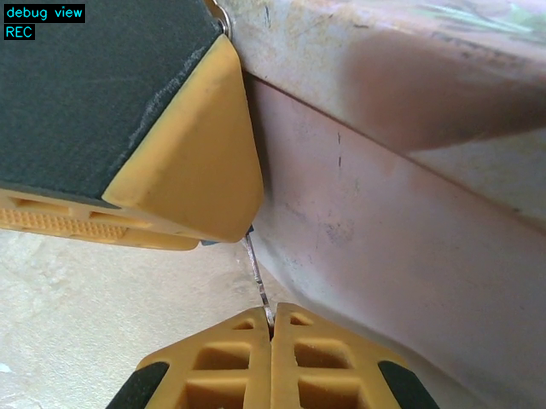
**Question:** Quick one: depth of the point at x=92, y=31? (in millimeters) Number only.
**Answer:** 49

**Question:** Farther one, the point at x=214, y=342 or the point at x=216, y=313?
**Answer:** point at x=216, y=313

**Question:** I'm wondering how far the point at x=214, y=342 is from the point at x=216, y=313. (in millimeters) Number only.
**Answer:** 99

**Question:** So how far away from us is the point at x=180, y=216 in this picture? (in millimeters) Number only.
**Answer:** 62

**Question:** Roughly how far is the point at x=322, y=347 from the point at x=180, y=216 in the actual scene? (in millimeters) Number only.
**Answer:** 41

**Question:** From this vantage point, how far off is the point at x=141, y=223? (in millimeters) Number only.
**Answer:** 65

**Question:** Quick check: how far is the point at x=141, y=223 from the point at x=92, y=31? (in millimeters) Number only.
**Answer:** 34

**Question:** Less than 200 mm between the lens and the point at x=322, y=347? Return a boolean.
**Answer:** True

